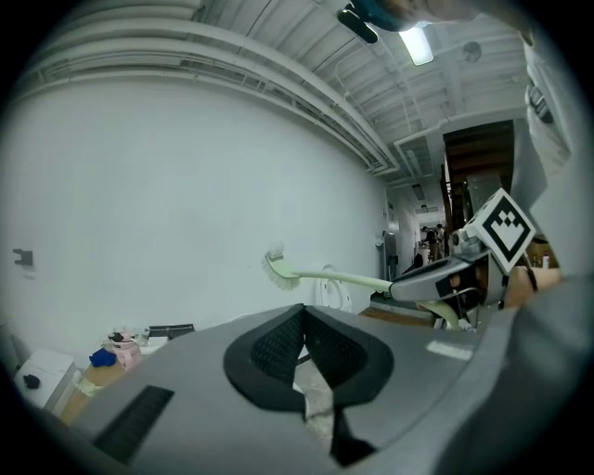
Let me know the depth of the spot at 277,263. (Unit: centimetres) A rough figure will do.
30 centimetres

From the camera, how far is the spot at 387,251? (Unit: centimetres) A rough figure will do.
215 centimetres

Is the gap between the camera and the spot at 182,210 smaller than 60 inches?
Yes

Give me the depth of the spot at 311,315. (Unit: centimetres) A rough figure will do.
9 centimetres

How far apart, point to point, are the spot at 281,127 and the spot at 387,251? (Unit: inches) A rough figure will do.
93 inches

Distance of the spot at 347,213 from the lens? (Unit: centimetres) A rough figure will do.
179 centimetres

